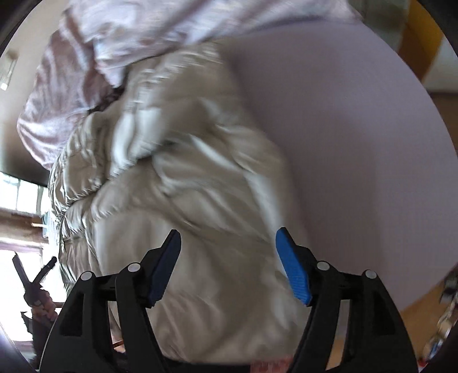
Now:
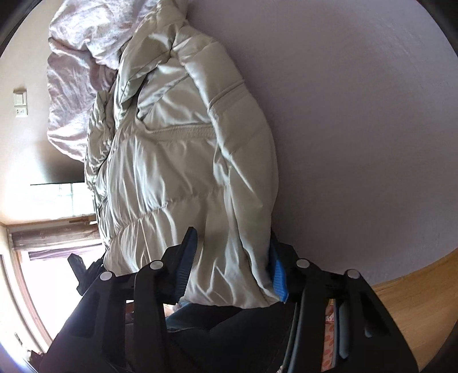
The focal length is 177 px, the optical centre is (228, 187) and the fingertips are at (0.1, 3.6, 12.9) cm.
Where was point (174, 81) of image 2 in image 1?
[227, 180]
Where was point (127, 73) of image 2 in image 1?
[160, 132]
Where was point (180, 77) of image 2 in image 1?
[235, 179]
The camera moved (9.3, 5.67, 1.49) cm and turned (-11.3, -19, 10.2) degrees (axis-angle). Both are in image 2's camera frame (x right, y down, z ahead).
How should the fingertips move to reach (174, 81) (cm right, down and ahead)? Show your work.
Match in image 1: (227, 180)
Lens distortion: too large to triangulate
Depth by eye ≈ 11.9 cm
Right of the camera ≈ -4.3 cm
Down from the camera ≈ -8.5 cm
From the fingertips = (right, down, depth) - fingertips = (-4.3, -8.5, 11.9) - (0.1, 3.6, 12.9) = (-4.4, -12.1, -1.0) cm
If I closed now, would that point be between the fingertips? no
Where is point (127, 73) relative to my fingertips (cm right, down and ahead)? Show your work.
Match in image 1: (160, 132)
Lens distortion: too large to triangulate
Depth by eye ≈ 15.4 cm
Right of the camera ≈ -12.1 cm
Down from the camera ≈ -13.7 cm
From the fingertips = (right, down, depth) - fingertips = (-12.1, -13.7, 15.4) - (0.1, 3.6, 12.9) = (-12.2, -17.3, 2.5) cm
If I closed now, would that point be between the fingertips? no
